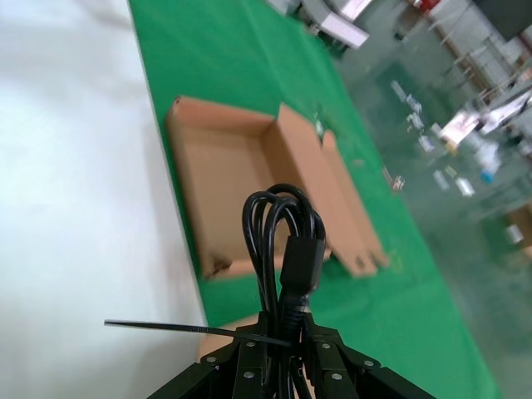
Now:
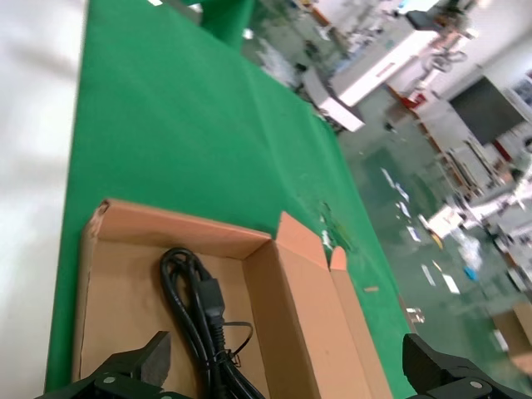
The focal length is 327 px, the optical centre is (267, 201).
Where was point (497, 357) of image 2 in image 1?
[509, 250]
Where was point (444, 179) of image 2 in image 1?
[463, 85]
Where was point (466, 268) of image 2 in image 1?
[483, 172]
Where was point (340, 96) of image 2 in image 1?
[342, 10]
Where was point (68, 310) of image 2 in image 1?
[170, 155]
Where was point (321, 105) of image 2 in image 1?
[322, 22]
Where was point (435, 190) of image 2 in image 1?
[454, 99]
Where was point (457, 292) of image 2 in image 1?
[472, 193]
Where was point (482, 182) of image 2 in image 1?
[504, 81]
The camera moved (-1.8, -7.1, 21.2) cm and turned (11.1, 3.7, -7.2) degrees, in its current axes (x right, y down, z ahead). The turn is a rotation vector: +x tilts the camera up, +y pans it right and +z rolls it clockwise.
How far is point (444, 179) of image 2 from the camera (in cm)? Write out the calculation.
In image 1: (463, 85)
Lens distortion: small
Without the rotation = (463, 85) rotated by (-11.1, -3.7, 7.2) degrees = (436, 177)
Disparity in x = 436 - 444 = -8 px, too small to triangulate
Depth: about 553.4 cm
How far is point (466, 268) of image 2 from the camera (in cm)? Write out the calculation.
In image 1: (483, 172)
Lens distortion: small
Without the rotation = (483, 172) rotated by (-11.1, -3.7, 7.2) degrees = (454, 261)
Disparity in x = 454 - 466 = -12 px
Pixels from centre = 454 - 267 = 187 px
Depth = (focal length * move right - pixels from centre * move ahead) / disparity = (327 * (-1.8) - 187 * 21.2) / (-12) = (-588.6 - 3964.4) / (-12) = -4553 / (-12) = 379.4 cm
